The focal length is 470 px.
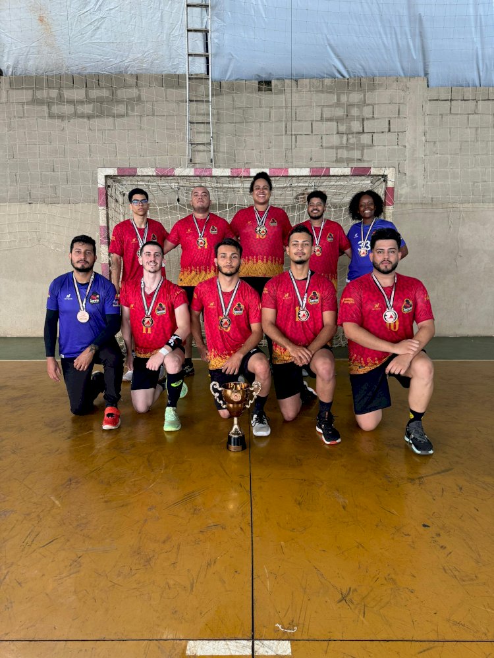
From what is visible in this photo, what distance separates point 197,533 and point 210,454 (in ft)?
2.95

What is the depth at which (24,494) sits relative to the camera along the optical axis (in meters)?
2.57

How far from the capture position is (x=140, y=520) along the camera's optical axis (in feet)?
7.58

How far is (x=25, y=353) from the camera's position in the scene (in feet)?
20.1

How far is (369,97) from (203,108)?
8.02ft

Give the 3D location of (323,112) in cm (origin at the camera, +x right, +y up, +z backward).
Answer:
(113, 318, -693)

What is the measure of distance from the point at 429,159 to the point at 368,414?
16.7 feet

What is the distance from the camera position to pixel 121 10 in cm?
668

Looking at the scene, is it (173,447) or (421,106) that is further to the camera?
(421,106)

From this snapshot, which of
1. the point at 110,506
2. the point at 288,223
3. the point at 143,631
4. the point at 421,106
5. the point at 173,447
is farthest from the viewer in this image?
the point at 421,106

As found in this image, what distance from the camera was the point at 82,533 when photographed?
2.20 m

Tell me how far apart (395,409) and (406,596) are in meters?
2.28

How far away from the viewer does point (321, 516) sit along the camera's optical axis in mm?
2336

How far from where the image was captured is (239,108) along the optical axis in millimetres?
6906

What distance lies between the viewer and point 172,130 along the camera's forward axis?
6953mm

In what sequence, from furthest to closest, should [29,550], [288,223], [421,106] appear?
[421,106], [288,223], [29,550]

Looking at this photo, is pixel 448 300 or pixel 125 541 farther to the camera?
pixel 448 300

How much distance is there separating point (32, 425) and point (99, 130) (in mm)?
5025

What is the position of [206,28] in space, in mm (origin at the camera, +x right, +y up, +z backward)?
(-569, 4225, -6629)

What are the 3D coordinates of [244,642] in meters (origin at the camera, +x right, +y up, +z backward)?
(-0.01, -1.06, -1.59)

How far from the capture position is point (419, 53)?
6.79 metres

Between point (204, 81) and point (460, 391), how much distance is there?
551cm
